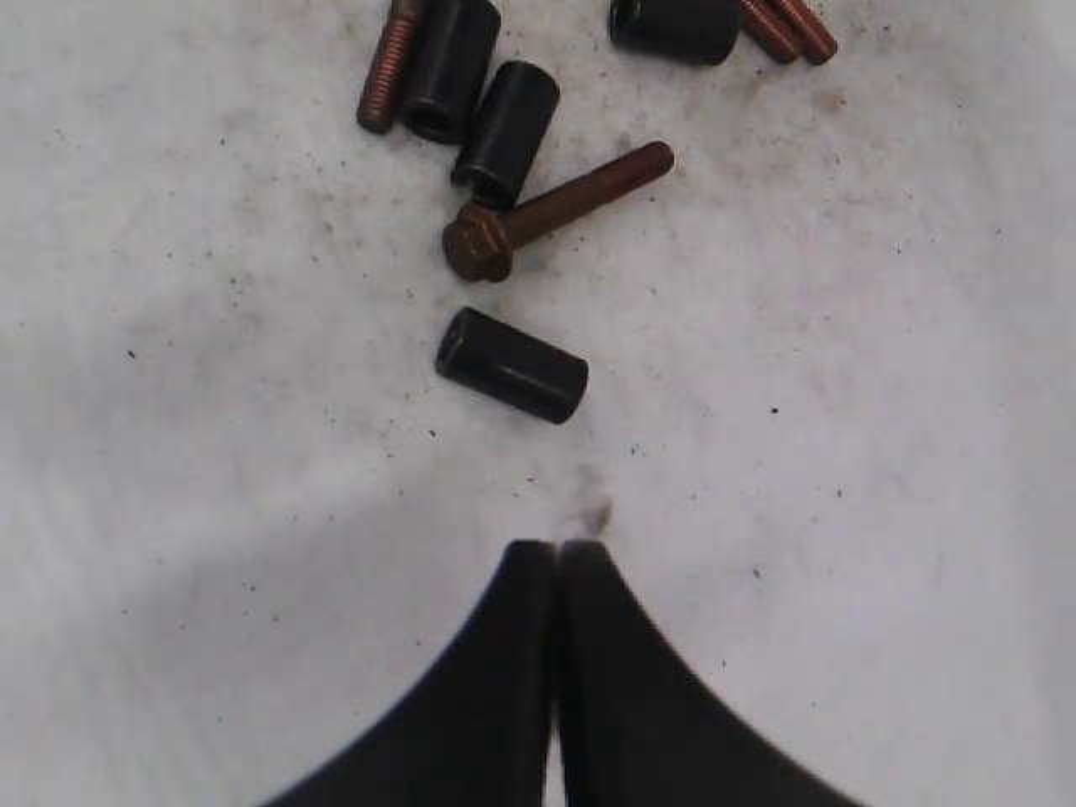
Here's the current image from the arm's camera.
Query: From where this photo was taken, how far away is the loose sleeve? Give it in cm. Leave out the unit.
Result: 19.4
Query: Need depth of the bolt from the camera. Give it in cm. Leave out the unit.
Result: 21.2
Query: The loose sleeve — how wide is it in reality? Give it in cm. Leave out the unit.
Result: 1.7
